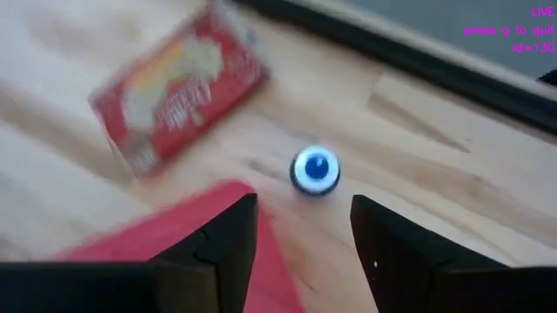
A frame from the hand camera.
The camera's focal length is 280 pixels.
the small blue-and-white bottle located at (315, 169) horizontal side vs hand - Right.
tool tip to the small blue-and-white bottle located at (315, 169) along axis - 6.3cm.
